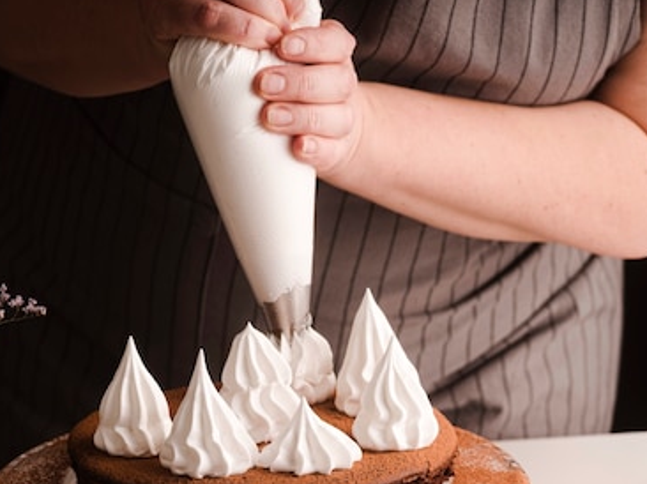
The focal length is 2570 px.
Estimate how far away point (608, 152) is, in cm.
191.8
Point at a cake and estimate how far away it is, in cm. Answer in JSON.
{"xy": [269, 438], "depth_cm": 153.9}
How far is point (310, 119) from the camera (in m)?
1.600
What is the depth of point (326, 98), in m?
1.619
